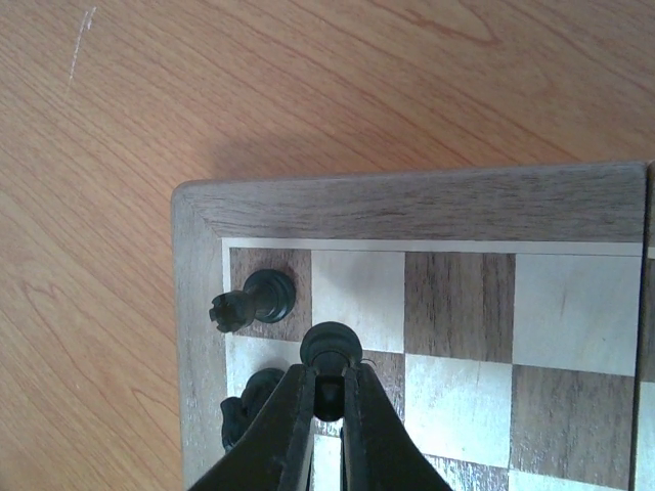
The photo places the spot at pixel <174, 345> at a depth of 179 millimeters.
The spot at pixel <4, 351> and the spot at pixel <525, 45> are 282 millimeters apart.
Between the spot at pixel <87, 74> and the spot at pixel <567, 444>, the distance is 232 millimeters.
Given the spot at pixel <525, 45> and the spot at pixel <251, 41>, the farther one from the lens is the spot at pixel <251, 41>.
